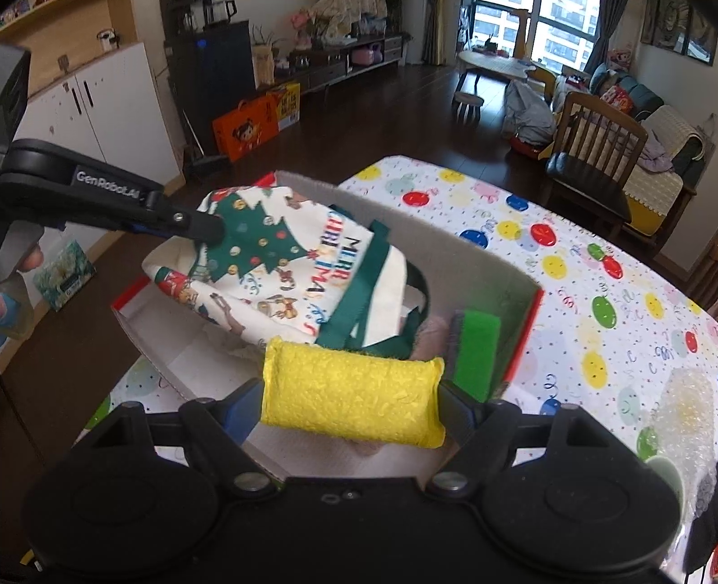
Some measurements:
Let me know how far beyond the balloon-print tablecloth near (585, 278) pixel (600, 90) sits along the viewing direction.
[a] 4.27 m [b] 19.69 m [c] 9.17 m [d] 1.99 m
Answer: d
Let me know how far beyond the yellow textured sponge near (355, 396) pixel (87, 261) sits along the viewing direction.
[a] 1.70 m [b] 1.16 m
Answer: b
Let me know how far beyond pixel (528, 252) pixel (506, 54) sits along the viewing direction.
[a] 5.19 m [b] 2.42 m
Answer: b
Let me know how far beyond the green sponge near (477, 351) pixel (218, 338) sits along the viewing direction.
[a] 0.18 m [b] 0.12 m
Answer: b
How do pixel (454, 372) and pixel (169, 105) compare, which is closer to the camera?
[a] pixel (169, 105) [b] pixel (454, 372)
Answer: b
